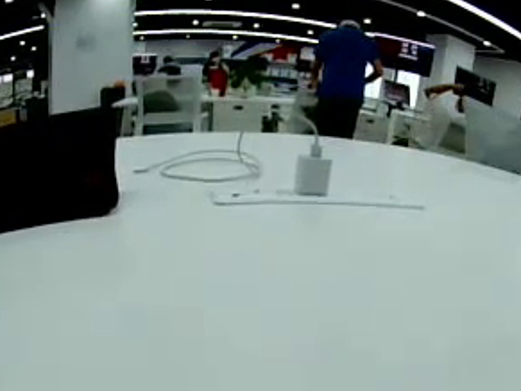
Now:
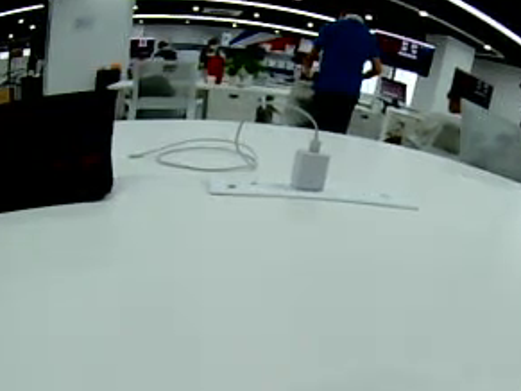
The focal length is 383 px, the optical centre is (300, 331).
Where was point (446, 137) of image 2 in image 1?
[452, 136]
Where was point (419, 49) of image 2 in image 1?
[419, 49]
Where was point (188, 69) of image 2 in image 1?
[192, 82]
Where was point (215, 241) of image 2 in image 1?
[221, 249]
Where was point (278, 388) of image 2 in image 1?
[284, 390]
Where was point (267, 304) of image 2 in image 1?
[273, 308]
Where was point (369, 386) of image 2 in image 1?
[377, 385]
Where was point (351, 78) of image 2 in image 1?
[354, 82]
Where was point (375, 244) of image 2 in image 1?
[381, 245]
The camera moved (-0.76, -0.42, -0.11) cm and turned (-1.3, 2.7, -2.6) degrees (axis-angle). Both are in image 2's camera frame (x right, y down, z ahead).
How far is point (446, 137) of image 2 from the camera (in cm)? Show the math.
In image 1: (452, 136)
Lens distortion: too large to triangulate
Depth ≈ 221.7 cm
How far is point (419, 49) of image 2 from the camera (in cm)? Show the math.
In image 1: (419, 49)
Lens distortion: too large to triangulate
Depth ≈ 305.0 cm
